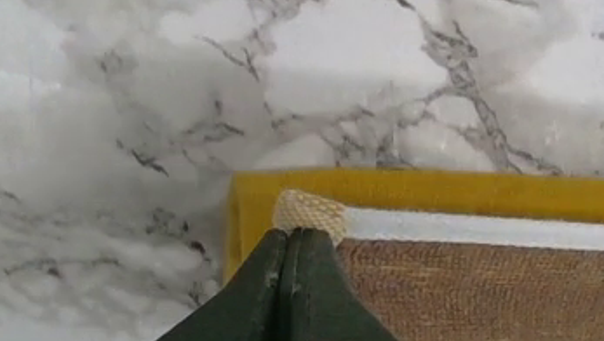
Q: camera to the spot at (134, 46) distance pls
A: Its depth is about 21.6 cm.
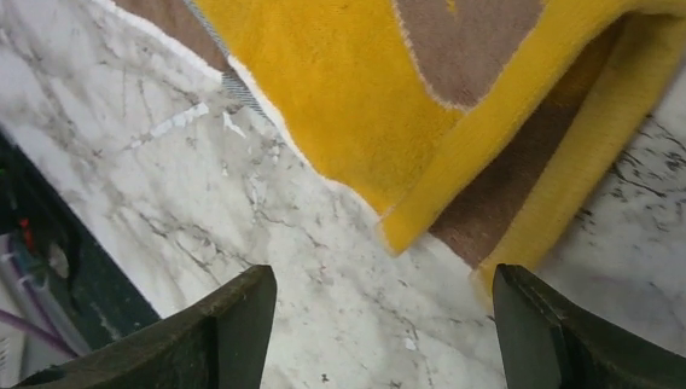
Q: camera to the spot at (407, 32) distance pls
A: Its depth is about 16.4 cm.
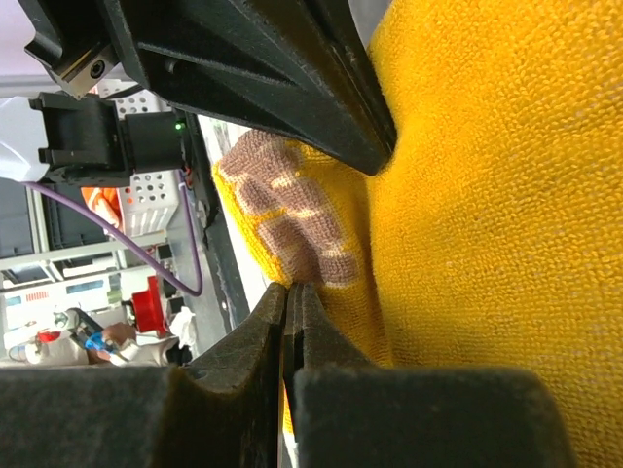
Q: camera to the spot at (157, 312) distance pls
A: Its depth is about 108.3 cm.
